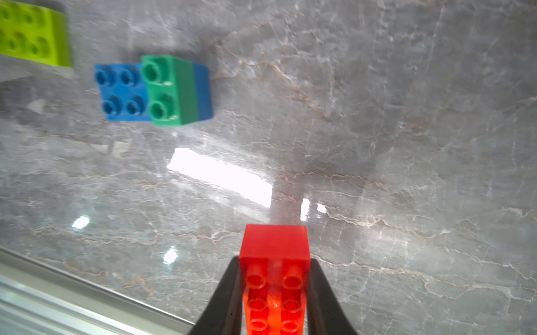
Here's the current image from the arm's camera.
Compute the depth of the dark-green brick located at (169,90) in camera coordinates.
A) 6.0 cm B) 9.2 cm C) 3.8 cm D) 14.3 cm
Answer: B) 9.2 cm
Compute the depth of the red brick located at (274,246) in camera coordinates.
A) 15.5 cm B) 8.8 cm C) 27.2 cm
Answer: B) 8.8 cm
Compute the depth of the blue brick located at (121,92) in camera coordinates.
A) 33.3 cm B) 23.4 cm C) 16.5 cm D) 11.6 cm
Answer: D) 11.6 cm
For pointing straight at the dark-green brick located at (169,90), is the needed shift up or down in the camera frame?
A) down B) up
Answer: B) up
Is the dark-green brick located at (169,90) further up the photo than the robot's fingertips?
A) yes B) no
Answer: A) yes
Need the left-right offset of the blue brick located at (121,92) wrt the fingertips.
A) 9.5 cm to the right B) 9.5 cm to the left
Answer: B) 9.5 cm to the left
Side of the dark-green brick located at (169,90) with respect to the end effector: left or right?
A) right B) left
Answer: B) left
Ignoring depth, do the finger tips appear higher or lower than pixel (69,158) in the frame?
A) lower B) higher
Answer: A) lower
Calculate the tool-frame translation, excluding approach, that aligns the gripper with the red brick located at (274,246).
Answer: 0.0 cm to the left and 1.6 cm up
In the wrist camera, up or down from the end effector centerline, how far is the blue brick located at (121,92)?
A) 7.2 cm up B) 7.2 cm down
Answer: A) 7.2 cm up
